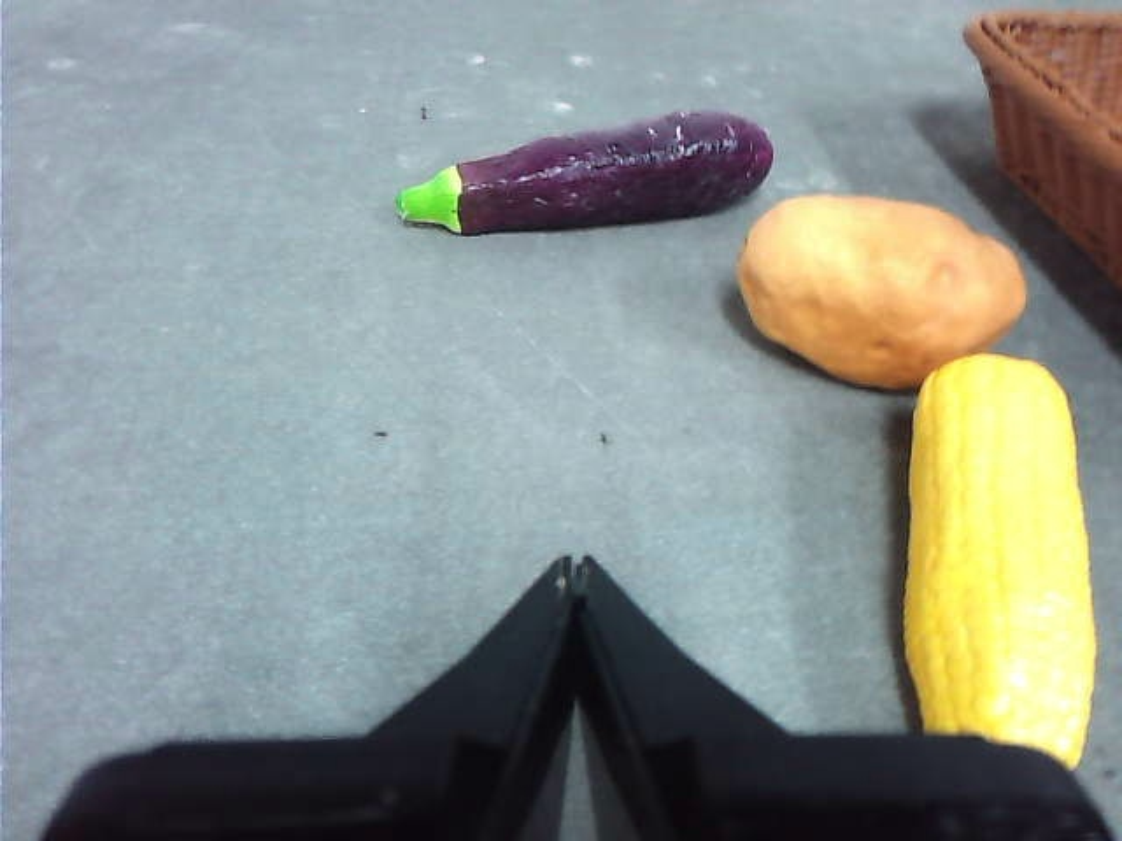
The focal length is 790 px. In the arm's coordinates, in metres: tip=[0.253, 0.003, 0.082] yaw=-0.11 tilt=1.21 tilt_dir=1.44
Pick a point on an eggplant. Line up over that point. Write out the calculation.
Eggplant: at (596, 172)
Spot straight below the gripper: (557, 789)
Offset right in the picture ≈ 0.012 m
Offset up in the picture ≈ 0.245 m
Picture right, in the arm's axes = (cos(yaw), sin(yaw)) = (cos(-0.11), sin(-0.11)) = (0.994, -0.110)
Picture up, in the arm's axes = (-sin(yaw), cos(yaw)) = (0.110, 0.994)
Move = offset right × picture right + offset up × picture up = 0.012 × (0.994, -0.110) + 0.245 × (0.110, 0.994) = (0.039, 0.242) m
Target = tip + move = (0.253, 0.003) + (0.039, 0.242) = (0.292, 0.245) m
Length of the move = √(0.039² + 0.242²) = 0.245 m
Lined up before moving (within 0.02 m)? 0.245 ≥ 0.02, so no
